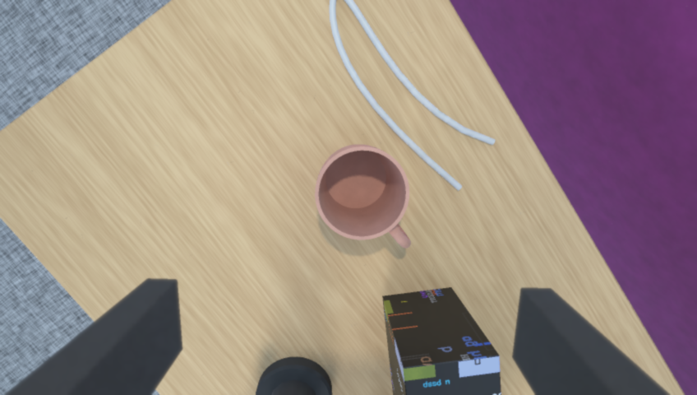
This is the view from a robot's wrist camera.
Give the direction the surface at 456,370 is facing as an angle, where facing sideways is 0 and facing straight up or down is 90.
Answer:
90°
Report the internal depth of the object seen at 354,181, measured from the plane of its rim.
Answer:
0.092 meters
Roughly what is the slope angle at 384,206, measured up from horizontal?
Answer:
86°
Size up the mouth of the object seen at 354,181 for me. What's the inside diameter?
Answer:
0.076 meters
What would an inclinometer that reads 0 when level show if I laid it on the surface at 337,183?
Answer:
0°
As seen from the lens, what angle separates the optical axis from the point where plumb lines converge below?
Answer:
11°
